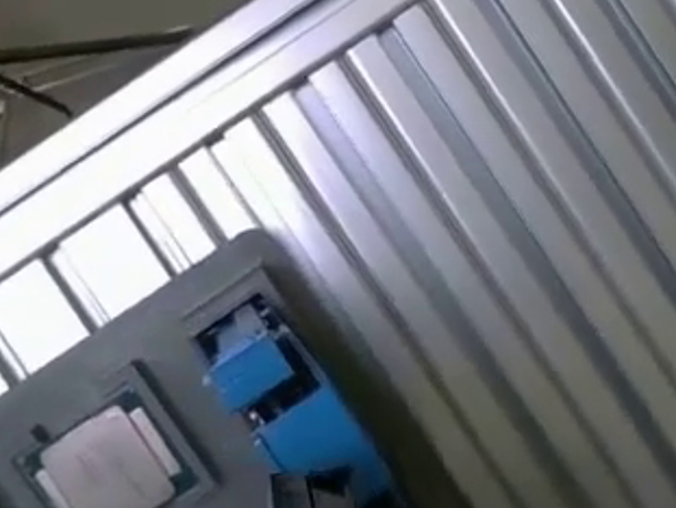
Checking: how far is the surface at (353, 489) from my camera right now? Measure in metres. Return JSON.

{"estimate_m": 0.183}

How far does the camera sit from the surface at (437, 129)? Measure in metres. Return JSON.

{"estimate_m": 0.345}

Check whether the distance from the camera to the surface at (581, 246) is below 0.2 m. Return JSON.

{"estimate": false}

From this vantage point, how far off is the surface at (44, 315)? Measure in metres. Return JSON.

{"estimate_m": 0.330}

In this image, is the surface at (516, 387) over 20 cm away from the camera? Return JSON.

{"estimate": true}

